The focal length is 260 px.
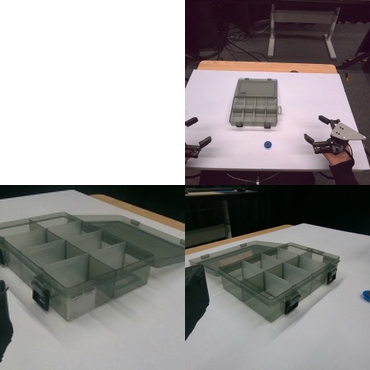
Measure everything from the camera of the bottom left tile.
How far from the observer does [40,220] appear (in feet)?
1.356

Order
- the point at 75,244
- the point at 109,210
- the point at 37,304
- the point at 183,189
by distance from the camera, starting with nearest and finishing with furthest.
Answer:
the point at 37,304
the point at 75,244
the point at 109,210
the point at 183,189

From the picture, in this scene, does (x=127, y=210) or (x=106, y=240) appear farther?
(x=127, y=210)

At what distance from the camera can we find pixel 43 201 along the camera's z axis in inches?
25.15

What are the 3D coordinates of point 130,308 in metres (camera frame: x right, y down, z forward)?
(0.043, 0.034, 0.292)

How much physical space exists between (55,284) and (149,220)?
14.51 inches

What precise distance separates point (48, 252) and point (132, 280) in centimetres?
11.1

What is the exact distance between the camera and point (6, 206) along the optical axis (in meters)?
0.590

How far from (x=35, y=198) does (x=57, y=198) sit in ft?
0.176

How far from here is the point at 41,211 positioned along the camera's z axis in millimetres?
566

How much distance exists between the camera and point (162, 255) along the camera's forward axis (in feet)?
1.289

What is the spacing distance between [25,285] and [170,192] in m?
1.427

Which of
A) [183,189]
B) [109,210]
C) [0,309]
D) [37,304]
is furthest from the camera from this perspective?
[183,189]

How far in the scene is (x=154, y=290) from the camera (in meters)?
0.326

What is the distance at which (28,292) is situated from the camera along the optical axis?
1.011 ft

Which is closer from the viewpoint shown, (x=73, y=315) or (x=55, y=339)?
(x=55, y=339)

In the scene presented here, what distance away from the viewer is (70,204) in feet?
2.054

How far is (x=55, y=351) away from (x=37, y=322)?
0.143ft

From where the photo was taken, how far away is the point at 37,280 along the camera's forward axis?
10.61 inches

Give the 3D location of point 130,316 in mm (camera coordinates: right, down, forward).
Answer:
(41, 42, 280)

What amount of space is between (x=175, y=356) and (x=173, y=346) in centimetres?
1.2

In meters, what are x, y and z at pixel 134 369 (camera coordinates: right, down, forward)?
(0.035, 0.078, 0.220)

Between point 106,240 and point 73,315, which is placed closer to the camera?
point 73,315
